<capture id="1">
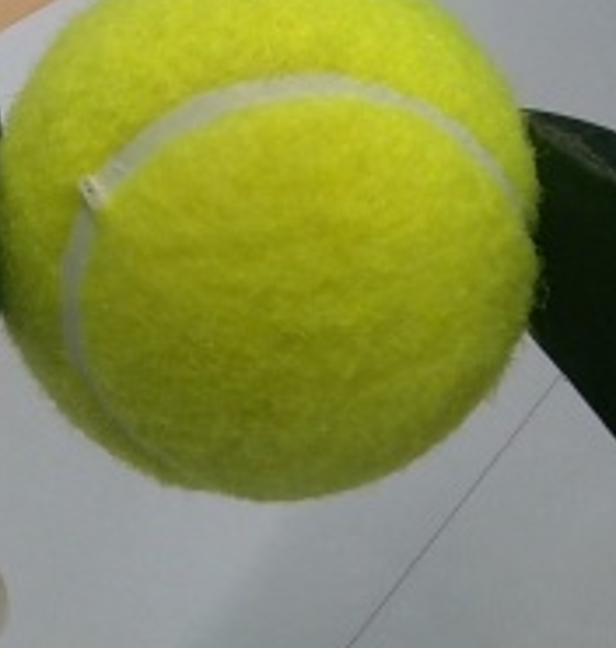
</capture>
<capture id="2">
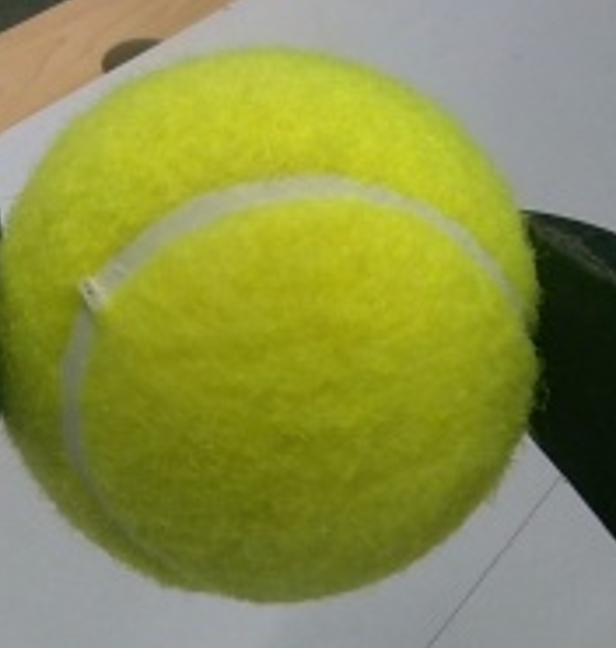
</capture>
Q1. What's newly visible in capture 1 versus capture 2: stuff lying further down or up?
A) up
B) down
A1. B

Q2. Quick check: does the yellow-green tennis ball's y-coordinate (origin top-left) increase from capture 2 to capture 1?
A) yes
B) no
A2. B

